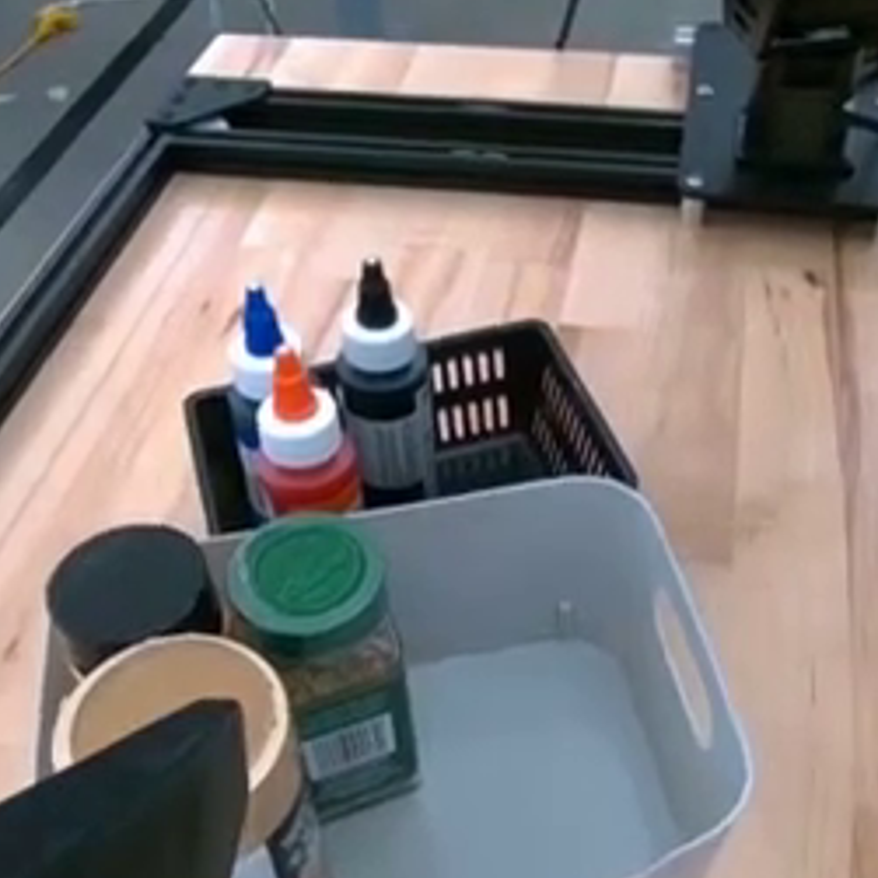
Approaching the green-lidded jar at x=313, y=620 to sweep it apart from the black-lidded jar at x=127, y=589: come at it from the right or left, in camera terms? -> left
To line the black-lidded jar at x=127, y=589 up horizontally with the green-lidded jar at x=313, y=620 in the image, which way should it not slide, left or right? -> left
